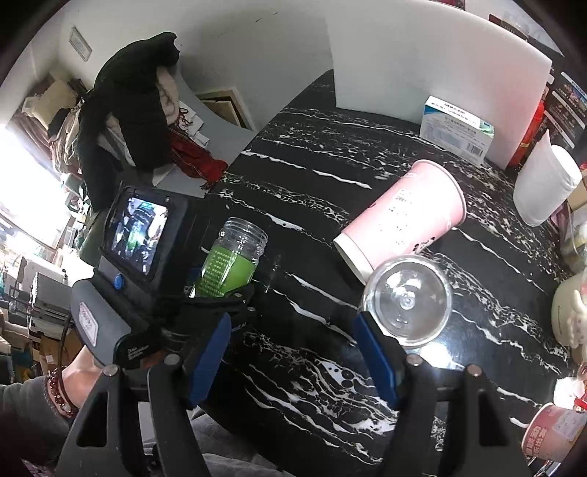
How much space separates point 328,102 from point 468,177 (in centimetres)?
32.0

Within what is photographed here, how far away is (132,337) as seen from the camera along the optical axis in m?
0.094

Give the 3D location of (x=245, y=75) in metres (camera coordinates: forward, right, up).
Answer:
(0.658, -0.180, 0.686)

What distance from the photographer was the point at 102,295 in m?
0.109

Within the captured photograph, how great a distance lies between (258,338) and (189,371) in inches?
7.66

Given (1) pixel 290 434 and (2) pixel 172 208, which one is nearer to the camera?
(2) pixel 172 208

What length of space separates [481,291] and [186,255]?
12.51 inches

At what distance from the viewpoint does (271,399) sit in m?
0.225

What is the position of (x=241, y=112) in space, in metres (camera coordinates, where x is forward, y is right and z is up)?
(0.883, -0.235, 0.651)

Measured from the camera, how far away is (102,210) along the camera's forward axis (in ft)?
2.443

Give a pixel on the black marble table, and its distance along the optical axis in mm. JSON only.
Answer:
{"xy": [312, 176], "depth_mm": 331}

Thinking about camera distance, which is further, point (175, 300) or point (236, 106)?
point (236, 106)

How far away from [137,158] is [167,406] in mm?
851

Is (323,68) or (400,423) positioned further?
(323,68)

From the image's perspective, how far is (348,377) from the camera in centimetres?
21.7

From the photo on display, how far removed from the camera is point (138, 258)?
11.8 centimetres

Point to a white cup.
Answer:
[543,187]

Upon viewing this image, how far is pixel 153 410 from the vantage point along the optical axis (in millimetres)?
49

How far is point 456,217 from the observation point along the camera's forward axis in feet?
0.630
